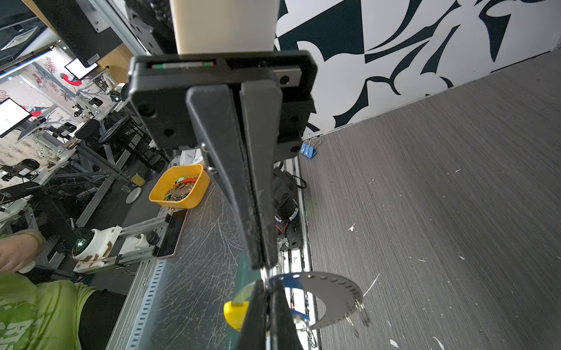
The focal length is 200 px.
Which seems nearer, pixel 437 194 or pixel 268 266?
pixel 268 266

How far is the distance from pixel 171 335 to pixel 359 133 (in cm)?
70.6

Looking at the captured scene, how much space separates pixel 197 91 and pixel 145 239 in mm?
777

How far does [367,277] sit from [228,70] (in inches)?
16.43

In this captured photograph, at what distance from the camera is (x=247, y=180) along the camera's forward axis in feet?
0.284

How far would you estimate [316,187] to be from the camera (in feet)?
1.785

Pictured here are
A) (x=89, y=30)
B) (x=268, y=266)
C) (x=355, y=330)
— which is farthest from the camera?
(x=89, y=30)

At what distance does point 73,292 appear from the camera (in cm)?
73.7

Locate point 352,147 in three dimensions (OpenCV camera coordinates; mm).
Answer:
(246, -80, 570)

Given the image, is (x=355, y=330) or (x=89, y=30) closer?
(x=355, y=330)

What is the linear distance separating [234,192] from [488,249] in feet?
1.523

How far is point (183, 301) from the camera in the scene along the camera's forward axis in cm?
51.1

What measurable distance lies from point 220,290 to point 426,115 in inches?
26.94

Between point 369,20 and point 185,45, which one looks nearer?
point 185,45

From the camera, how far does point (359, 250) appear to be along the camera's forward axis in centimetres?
40.8

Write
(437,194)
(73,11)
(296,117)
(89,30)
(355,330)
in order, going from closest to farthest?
(296,117)
(355,330)
(437,194)
(73,11)
(89,30)

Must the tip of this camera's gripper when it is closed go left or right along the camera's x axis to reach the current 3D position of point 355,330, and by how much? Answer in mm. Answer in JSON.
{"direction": "right", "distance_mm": 151}

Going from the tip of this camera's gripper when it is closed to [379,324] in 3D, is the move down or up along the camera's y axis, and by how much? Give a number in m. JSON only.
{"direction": "down", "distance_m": 0.182}

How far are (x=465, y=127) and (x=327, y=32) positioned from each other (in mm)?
397

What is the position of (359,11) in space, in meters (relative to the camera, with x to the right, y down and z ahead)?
(0.225, -0.380, 0.480)

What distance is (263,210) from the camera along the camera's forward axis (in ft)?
0.279

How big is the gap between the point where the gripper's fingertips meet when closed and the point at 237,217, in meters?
0.037

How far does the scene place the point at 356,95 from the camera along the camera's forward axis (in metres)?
0.634

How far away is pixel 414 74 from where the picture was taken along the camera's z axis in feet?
1.913

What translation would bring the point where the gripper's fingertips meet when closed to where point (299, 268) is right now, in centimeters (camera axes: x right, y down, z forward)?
(7.2, 14.2, 34.5)

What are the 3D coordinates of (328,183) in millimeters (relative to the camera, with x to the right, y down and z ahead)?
(167, 16, 538)

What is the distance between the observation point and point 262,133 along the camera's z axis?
0.091 meters
